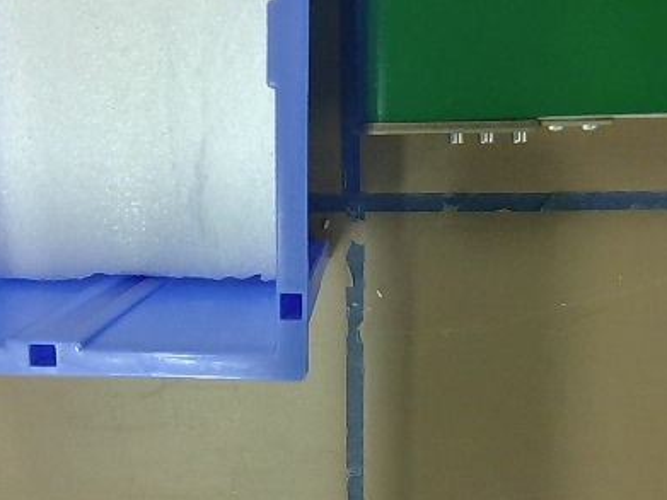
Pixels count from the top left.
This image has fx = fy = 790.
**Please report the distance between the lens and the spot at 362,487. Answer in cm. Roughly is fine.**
45 cm

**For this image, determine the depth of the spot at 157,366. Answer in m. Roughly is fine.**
0.30 m

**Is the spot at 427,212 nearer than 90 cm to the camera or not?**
yes

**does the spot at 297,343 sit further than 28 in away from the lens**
no

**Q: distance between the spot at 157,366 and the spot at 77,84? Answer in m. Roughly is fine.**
0.16 m

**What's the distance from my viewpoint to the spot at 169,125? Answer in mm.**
393 mm

